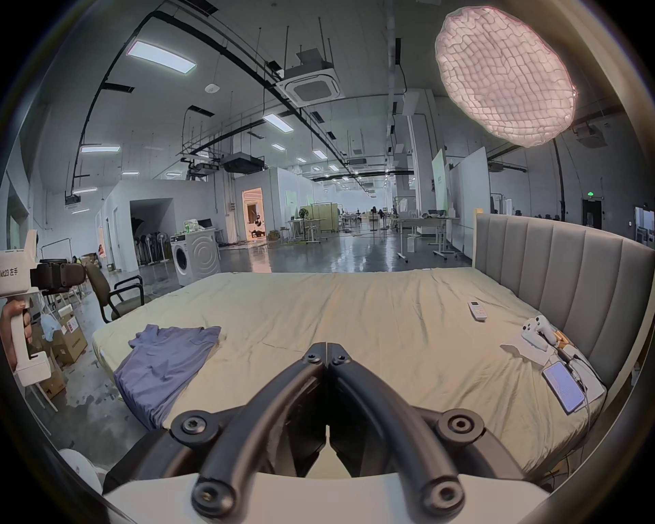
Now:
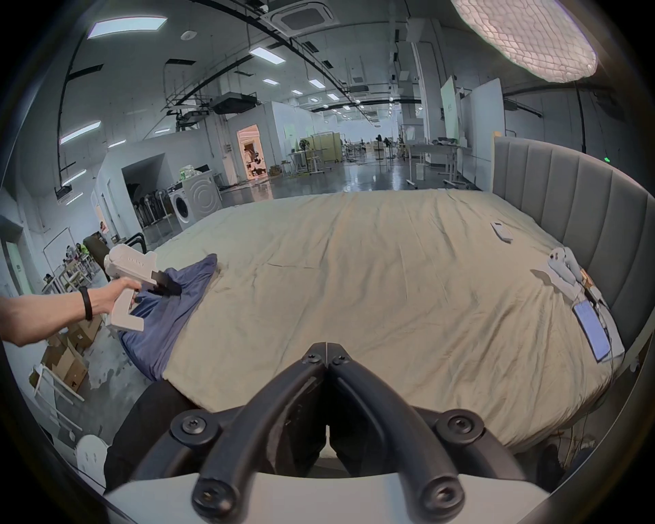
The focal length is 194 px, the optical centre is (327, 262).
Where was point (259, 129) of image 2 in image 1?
[263, 192]
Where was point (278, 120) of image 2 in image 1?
[281, 186]
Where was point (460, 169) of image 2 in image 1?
[449, 238]
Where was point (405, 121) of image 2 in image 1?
[399, 193]
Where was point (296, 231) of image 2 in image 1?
[289, 312]
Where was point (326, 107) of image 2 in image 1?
[327, 177]
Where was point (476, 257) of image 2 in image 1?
[448, 341]
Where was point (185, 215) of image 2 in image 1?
[184, 267]
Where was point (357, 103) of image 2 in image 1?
[355, 175]
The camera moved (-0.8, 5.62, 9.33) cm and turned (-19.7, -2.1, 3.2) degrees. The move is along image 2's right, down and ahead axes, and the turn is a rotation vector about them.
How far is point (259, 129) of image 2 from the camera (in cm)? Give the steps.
In image 1: (263, 192)
Lens distortion: too large to triangulate
Depth by eye ≈ 587.7 cm
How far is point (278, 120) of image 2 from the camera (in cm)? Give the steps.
In image 1: (281, 186)
Lens distortion: too large to triangulate
Depth by eye ≈ 570.2 cm
